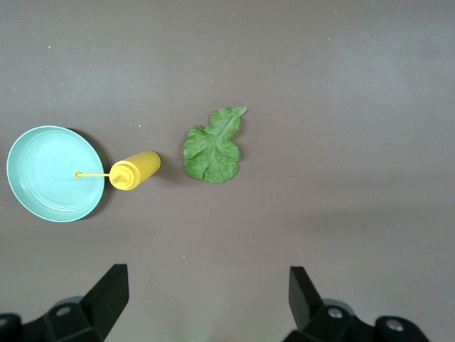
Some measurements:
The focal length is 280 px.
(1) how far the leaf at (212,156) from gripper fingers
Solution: ~39.7 cm
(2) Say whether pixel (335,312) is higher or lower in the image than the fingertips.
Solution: lower
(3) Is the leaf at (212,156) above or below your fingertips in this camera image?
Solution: above
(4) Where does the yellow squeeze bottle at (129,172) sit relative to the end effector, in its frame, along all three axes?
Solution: 13.9 cm left / 2.9 cm up / 26.1 cm forward
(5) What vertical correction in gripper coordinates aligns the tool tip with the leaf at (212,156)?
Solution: 4.6 cm up
